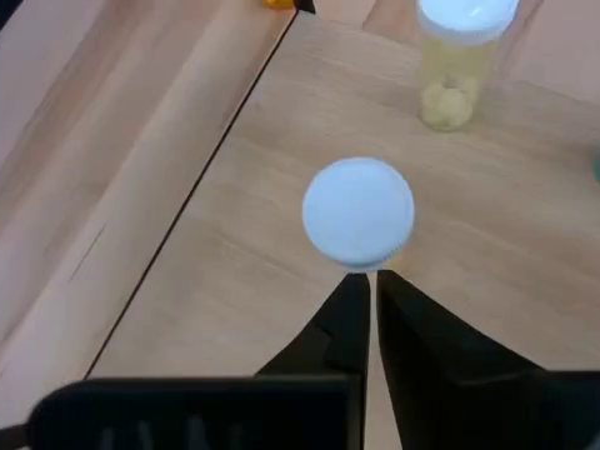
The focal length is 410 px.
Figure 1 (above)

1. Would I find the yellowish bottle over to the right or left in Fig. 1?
right
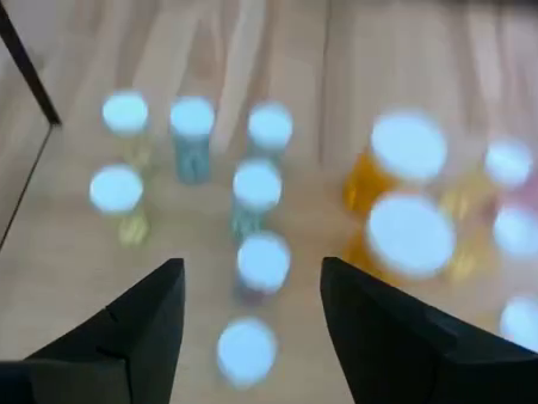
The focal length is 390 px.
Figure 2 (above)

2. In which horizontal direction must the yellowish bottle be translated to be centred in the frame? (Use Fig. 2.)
right
